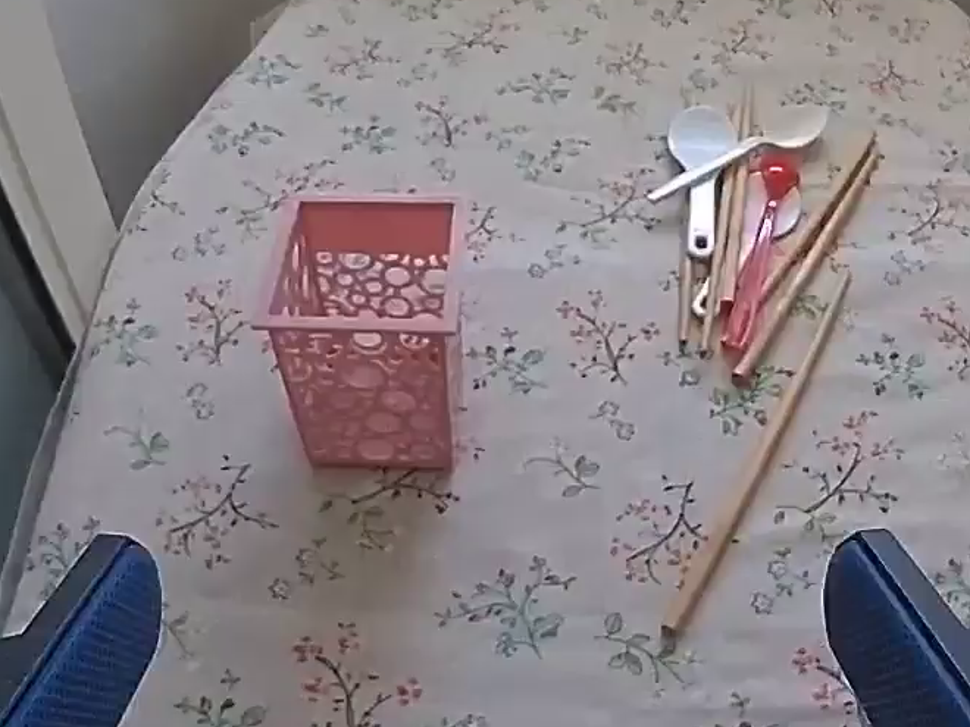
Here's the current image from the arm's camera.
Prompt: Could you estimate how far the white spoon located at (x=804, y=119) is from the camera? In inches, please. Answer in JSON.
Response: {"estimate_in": 23.6}

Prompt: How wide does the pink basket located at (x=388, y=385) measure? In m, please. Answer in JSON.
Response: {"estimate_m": 0.074}

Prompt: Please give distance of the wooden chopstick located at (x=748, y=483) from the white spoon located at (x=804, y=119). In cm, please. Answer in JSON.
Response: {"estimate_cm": 31.2}

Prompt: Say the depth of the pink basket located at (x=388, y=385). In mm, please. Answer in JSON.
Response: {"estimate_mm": 362}

